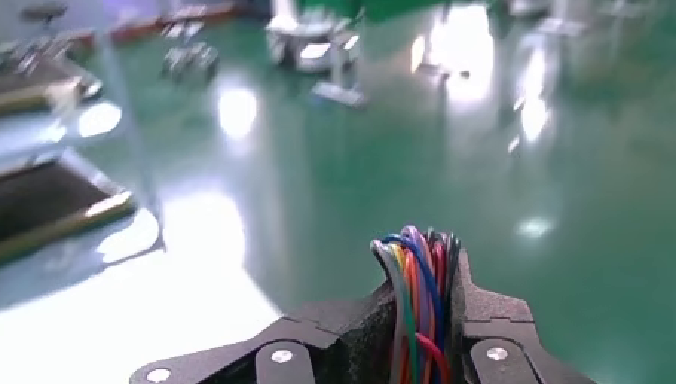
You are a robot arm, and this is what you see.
<question>Not the pixel distance, the real one: how far is the point at (471, 212) from the point at (504, 229)? (Unit: cm) Use a full sentence.</question>
<answer>The real-world distance between the point at (471, 212) and the point at (504, 229) is approximately 18 cm.</answer>
<question>Can you tell if the point at (340, 268) is closer to the camera than the point at (167, 94)? (Y/N)</question>
<answer>Y</answer>
<question>Let me know the depth of the point at (557, 157). (Unit: cm) Tell me briefly.</question>
<answer>The depth of the point at (557, 157) is 280 cm.</answer>
<question>how far is the point at (135, 322) from the point at (511, 241) in real life
(Unit: cm) Use a full sentence.</question>
<answer>The actual distance between the point at (511, 241) and the point at (135, 322) is close to 156 cm.</answer>
<question>Please estimate how far the point at (340, 268) lies from the point at (557, 157). (Unit: cm) Use a full sentence.</question>
<answer>The 3D distance between the point at (340, 268) and the point at (557, 157) comes to 121 cm.</answer>
<question>Compute the depth of the point at (135, 322) in camera coordinates. (Unit: cm) Tell me briefly.</question>
<answer>The point at (135, 322) is at a depth of 100 cm.</answer>
<question>What's the z-distance of the point at (504, 229) from the camera? (Unit: cm) Use a full sentence.</question>
<answer>The camera sees the point at (504, 229) at a depth of 233 cm.</answer>
<question>Tell me if the point at (471, 212) is nearer to the camera than 200 cm. (Y/N)</question>
<answer>N</answer>
